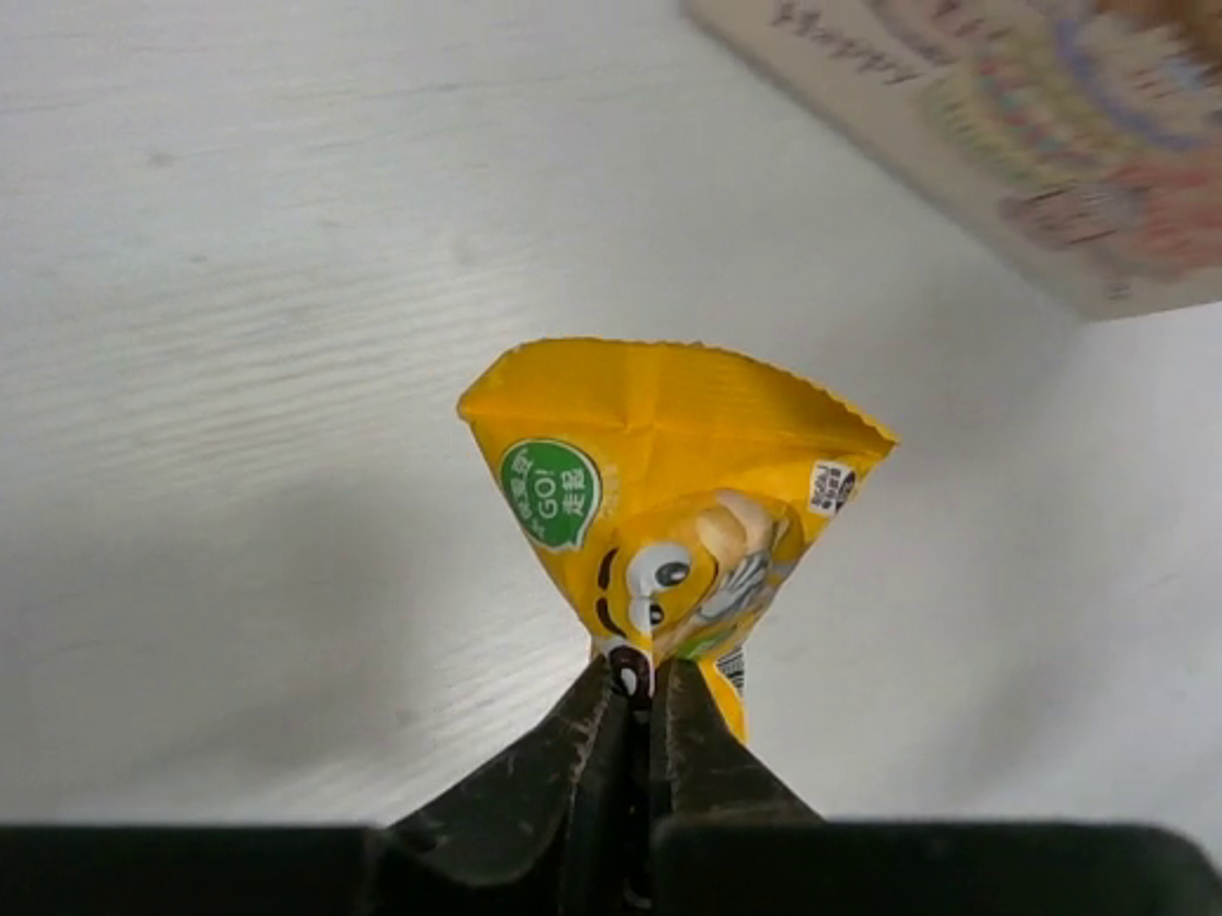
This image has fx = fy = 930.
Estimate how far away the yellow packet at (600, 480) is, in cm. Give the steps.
True span: about 5.3 cm
Edges: (459, 407), (785, 576)
Span in the image = sqrt((785 - 459)^2 + (576 - 407)^2) = 367 px
Distance from the camera = focal length * true span / span in the image = 930 * 5.3 / 367 = 13.4 cm
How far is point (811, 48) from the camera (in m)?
0.264
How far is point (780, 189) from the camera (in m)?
0.286
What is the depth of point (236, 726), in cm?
21.2
